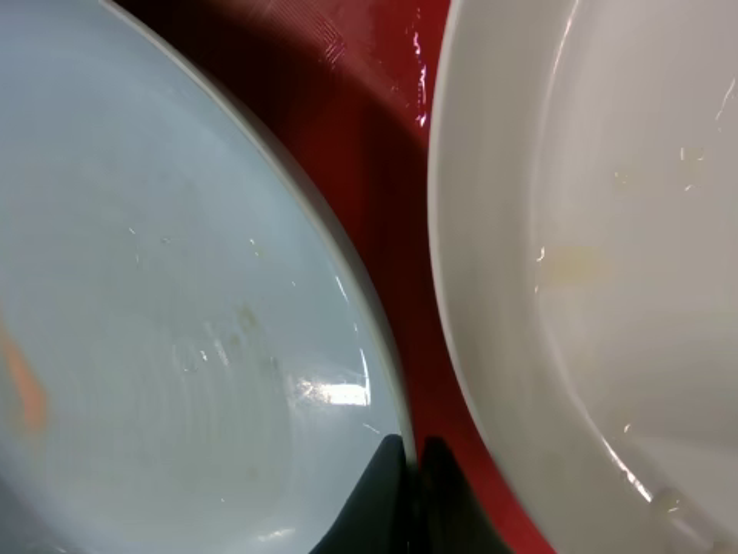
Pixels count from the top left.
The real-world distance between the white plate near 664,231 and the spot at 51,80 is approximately 13 centimeters.
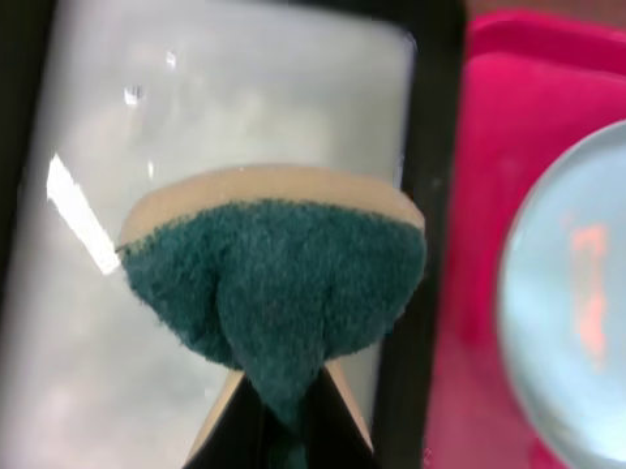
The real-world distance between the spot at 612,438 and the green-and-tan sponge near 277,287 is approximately 23 centimeters.
